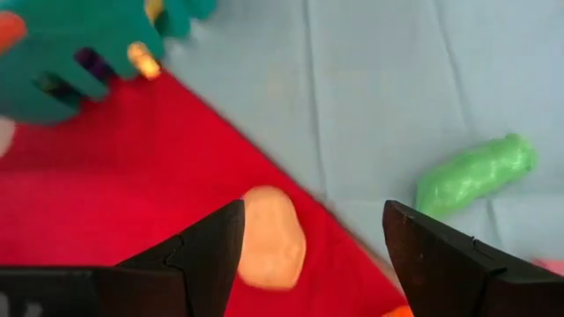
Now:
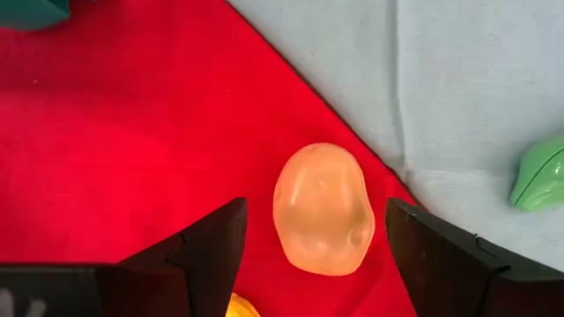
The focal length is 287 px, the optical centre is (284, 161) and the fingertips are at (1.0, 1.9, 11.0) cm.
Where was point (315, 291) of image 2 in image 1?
[266, 303]
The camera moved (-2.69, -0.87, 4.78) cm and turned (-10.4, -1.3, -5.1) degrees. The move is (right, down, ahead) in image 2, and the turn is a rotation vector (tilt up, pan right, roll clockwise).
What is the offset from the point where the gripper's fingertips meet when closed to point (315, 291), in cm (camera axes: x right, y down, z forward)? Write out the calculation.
Same point in image 1: (266, 303)
Lens distortion: small
Without the rotation = (266, 303) rotated by (10.4, 1.3, 5.1) degrees = (264, 241)
Shift in x = 264 - 315 = -51 px
Pixels from centre = 264 - 284 = -20 px
Depth = (focal length * move right - pixels from centre * move ahead) / shift = (287 * (-2.69) - (-20) * 4.78) / (-51) = (-772.03 - (-95.6)) / (-51) = -676.43 / (-51) = 13.3 cm
Right of the camera = (x - centre x) * depth / focal length = (315 - 284) * 13.3 / 287 = 1.4 cm
Down from the camera = (y - centre y) * depth / focal length = (291 - 161) * 13.3 / 287 = 6.0 cm
From the fingertips = (right, down, depth) - fingertips = (1.4, 6.0, 13.3) - (1.0, 1.9, 11.0) = (0.4, 4.1, 2.3) cm
Between the fingers? no
